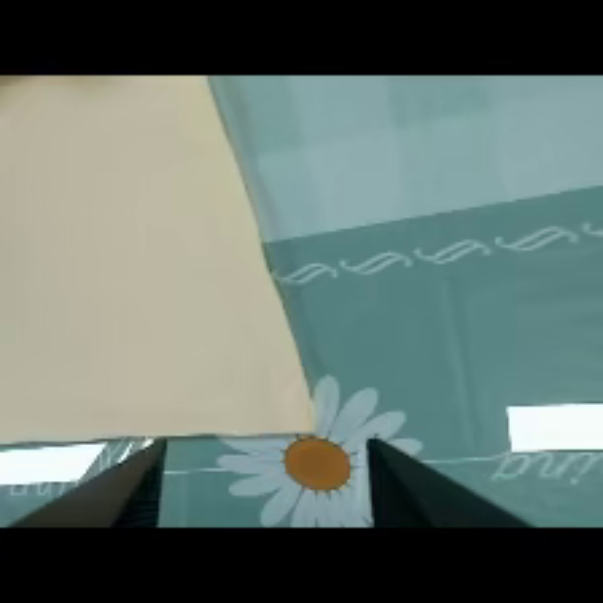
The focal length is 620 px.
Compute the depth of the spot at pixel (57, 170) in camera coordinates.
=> around 31 cm
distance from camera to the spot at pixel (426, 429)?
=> around 33 cm
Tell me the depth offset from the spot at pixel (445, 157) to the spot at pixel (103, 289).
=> around 7 cm
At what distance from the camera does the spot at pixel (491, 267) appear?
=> around 29 cm
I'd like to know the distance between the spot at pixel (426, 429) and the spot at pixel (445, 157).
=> around 14 cm
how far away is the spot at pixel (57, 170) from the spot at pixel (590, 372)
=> around 28 cm
